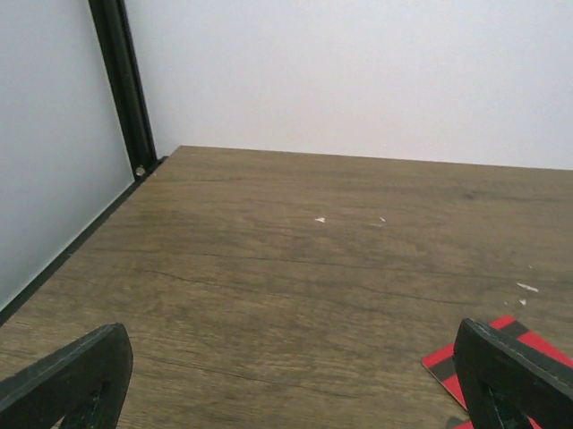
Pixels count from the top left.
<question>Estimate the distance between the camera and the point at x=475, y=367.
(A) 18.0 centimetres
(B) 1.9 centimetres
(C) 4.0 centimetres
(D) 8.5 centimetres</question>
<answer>D</answer>
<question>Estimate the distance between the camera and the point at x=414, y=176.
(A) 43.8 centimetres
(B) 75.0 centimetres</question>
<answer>A</answer>
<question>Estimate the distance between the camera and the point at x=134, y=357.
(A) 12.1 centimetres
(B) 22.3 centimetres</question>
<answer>B</answer>
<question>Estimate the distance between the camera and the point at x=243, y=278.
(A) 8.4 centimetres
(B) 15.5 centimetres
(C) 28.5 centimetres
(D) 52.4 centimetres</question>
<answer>C</answer>
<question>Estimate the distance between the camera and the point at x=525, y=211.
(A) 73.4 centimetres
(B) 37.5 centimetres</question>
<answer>B</answer>
